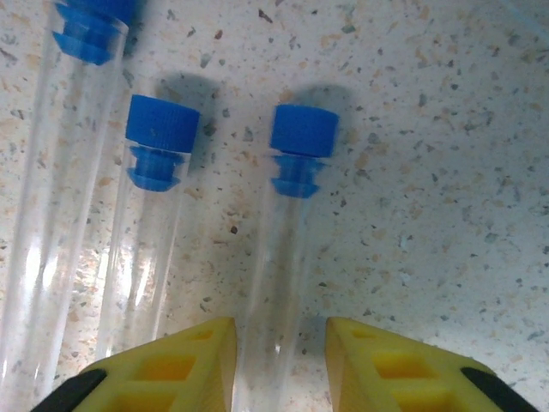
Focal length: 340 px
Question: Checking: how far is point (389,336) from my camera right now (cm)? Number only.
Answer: 7.7

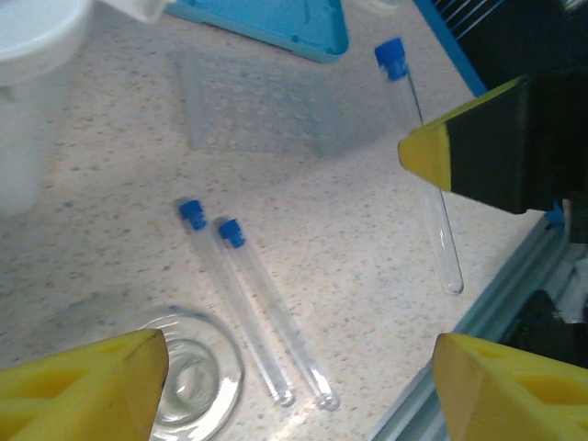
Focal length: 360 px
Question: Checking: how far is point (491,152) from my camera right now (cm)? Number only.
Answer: 16.3

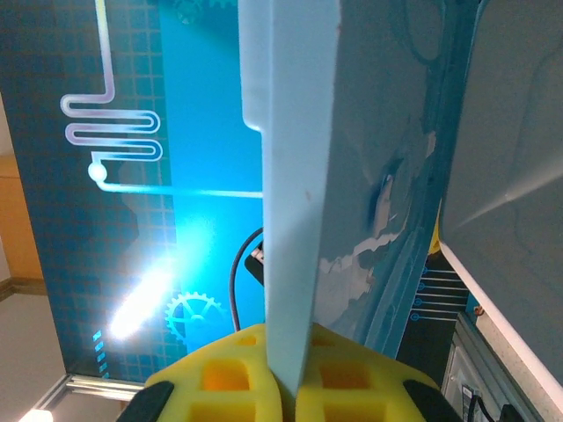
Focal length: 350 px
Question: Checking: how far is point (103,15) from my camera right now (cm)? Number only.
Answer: 60.3

